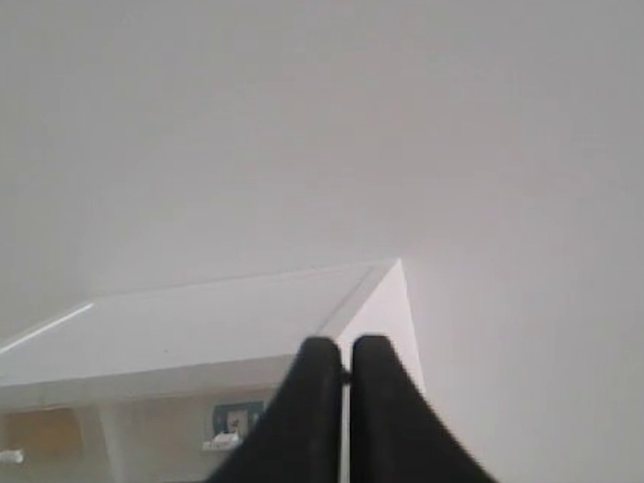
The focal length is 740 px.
I need to know if the bottle at (x=234, y=416) is closer than 1000 mm to the camera. True or false?
true

More than 390 mm between the camera and the chest at (x=174, y=333)? True or false?
true

What distance separates the bottle at (x=234, y=416) from the chest at (x=174, y=333)?
119 mm

What is the distance between the camera and the spot at pixel (x=407, y=129)?
662 mm

From the camera's point of view, is the spot at pixel (x=569, y=369) or the spot at pixel (x=368, y=410) farther away?
the spot at pixel (x=569, y=369)

Check whether the distance from the camera to the spot at pixel (x=350, y=17) is below 1000 mm. True or false?
true

Need depth of the spot at pixel (x=556, y=341) from the camera.
669 mm

